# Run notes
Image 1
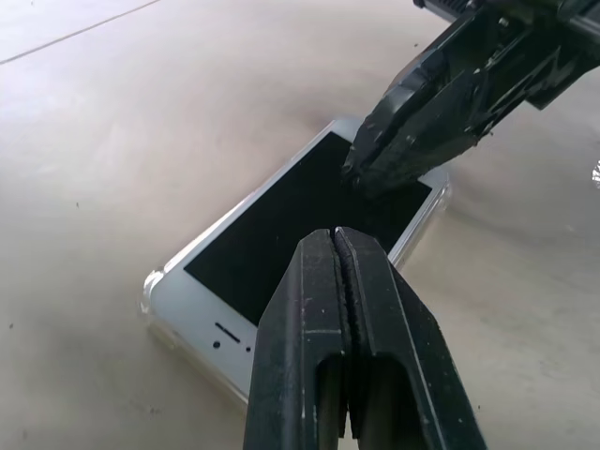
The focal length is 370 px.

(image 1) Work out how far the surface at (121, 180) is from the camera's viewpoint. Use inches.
5.7 inches
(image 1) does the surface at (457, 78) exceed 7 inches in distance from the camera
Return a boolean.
False
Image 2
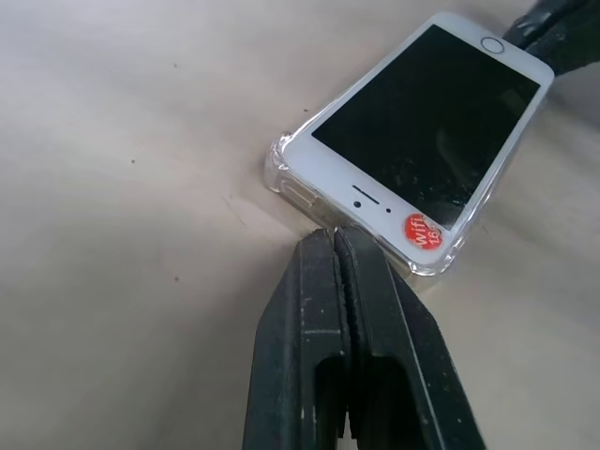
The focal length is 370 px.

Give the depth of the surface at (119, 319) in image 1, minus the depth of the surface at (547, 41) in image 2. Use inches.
-1.4 inches
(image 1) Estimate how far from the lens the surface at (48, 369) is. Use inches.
4.0 inches
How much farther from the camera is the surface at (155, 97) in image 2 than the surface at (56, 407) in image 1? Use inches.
0.8 inches
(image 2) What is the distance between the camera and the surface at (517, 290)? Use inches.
4.4 inches
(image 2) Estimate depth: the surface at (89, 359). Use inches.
3.2 inches
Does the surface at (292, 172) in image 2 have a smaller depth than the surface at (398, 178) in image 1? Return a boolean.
True
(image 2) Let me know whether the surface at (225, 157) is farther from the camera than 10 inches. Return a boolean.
False
